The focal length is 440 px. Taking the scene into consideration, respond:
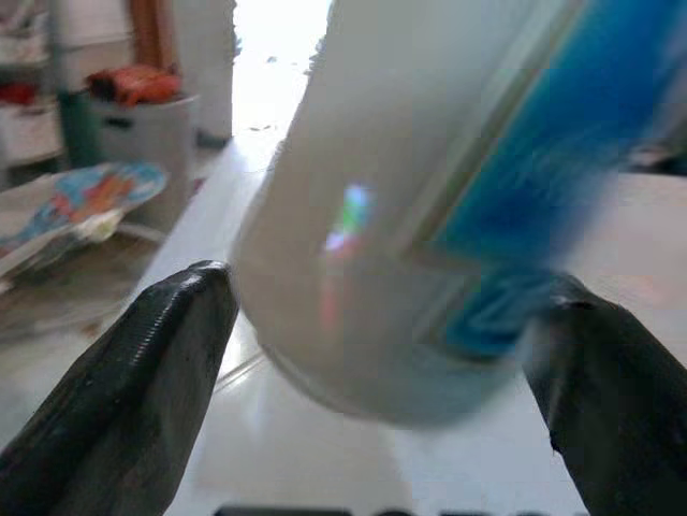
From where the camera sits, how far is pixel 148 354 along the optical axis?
0.208 feet

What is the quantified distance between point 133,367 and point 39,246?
4.060ft

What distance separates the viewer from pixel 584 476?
74 millimetres

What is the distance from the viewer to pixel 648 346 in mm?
69

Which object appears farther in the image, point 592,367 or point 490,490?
point 490,490

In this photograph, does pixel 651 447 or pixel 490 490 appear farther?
pixel 490 490

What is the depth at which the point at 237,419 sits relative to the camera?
0.657ft

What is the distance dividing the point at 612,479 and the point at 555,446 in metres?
0.015

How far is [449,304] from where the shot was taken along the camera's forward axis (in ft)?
0.266

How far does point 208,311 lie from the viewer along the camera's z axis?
8.4cm

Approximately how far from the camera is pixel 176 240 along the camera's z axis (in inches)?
13.27

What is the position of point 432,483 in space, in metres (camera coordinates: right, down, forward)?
(0.037, 0.098, 0.188)

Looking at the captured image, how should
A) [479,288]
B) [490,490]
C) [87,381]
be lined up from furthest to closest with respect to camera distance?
1. [490,490]
2. [479,288]
3. [87,381]

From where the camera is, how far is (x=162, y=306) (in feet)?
0.233

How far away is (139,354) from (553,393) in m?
0.073

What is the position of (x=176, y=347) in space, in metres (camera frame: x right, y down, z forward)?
(-0.027, 0.014, 0.069)

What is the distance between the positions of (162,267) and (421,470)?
0.697 ft
